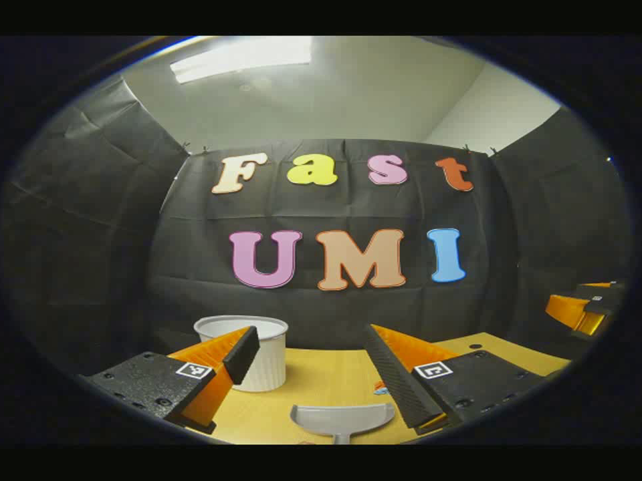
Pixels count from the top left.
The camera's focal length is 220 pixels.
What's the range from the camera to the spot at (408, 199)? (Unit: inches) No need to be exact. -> 24 in.
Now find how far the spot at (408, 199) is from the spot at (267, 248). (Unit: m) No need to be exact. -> 0.47 m or so.
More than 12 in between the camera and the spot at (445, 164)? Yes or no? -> yes
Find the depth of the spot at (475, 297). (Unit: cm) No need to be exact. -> 55 cm or so.
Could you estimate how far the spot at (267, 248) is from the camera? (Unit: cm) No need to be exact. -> About 60 cm.
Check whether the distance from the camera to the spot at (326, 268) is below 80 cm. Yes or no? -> yes
